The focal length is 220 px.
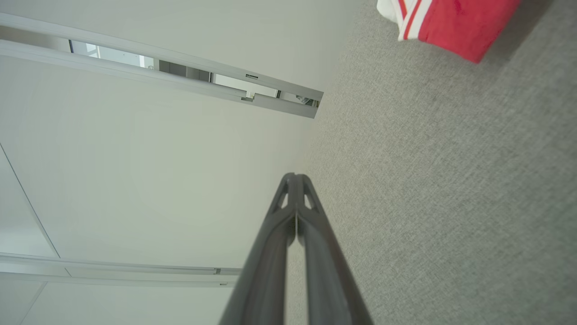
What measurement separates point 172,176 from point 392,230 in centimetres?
80.1

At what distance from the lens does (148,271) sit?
106.9 centimetres

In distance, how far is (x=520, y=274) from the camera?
10.1cm

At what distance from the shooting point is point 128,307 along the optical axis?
1.00 m

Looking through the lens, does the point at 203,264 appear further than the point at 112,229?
Yes

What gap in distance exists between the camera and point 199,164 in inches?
31.05

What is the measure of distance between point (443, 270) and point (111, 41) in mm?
780

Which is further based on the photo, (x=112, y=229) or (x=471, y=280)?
(x=112, y=229)

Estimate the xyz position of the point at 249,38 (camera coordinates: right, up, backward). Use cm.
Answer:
(-10.4, 33.1, -58.4)

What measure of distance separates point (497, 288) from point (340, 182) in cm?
16.7

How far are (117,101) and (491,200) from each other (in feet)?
2.67

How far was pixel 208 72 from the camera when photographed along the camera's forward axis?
2.064 ft

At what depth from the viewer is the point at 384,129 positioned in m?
0.21

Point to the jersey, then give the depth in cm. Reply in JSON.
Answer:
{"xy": [450, 22], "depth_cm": 11.6}

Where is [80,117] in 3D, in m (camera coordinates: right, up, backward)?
(-0.618, 0.136, -0.636)

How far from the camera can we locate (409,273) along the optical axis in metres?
0.16

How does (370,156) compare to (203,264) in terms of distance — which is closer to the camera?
(370,156)

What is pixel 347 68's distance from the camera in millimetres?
309
